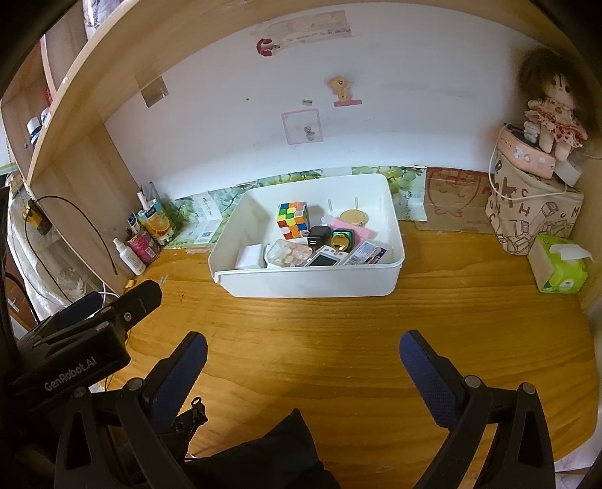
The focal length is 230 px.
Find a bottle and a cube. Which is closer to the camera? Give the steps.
Bottle: pixel (126, 253), depth ≈ 51.3 cm
Cube: pixel (293, 219), depth ≈ 44.5 cm
Comparison: 44.5 < 51.3
Answer: cube
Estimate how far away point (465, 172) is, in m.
0.37
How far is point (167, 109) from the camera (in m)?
0.37
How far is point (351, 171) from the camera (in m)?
0.44
